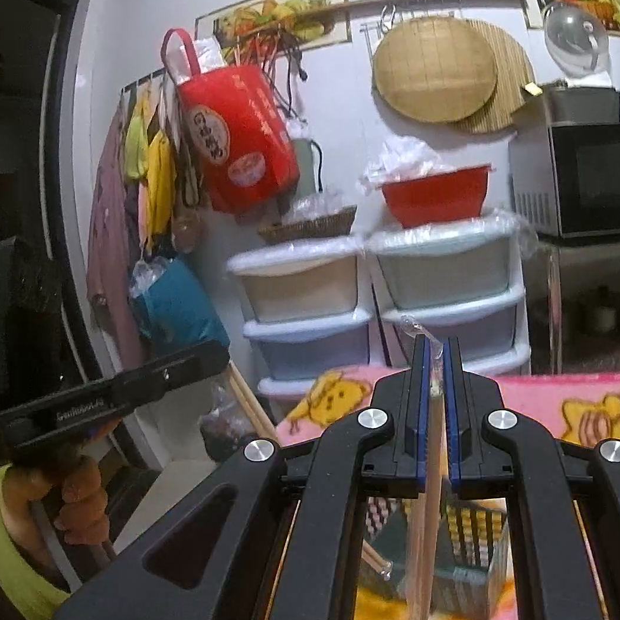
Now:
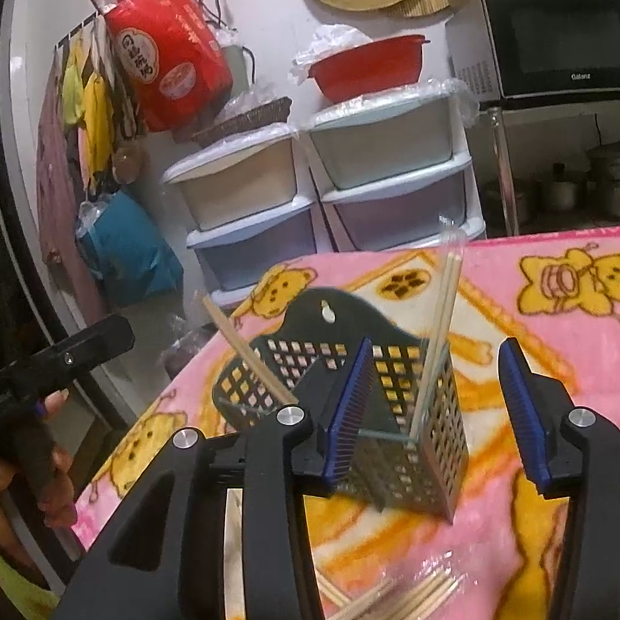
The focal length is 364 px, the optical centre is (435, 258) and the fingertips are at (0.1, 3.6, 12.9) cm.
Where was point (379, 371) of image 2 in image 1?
[449, 520]
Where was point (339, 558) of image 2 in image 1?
out of view
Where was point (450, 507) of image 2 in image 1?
[489, 615]
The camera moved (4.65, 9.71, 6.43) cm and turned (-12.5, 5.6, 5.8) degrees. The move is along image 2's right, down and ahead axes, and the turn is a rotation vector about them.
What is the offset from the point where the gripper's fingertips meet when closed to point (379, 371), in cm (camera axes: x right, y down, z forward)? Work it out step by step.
Match in image 1: (449, 520)
Lens distortion: too large to triangulate
Depth ≈ 25.7 cm
Right of the camera ≈ -4.1 cm
Down from the camera ≈ 8.4 cm
From the fingertips = (right, down, depth) - fingertips = (-4.1, 8.4, 25.7) - (0.1, 3.6, 12.9) = (-4.2, 4.8, 12.8) cm
Between the fingers? no
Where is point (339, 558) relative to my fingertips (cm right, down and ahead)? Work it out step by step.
Match in image 1: out of view, so can't triangulate
Depth ≈ 19.3 cm
Right of the camera ≈ -7.1 cm
Down from the camera ≈ 22.3 cm
From the fingertips = (right, down, depth) - fingertips = (-7.1, 22.3, 19.3) - (0.1, 3.6, 12.9) = (-7.2, 18.7, 6.4) cm
Between the fingers? no
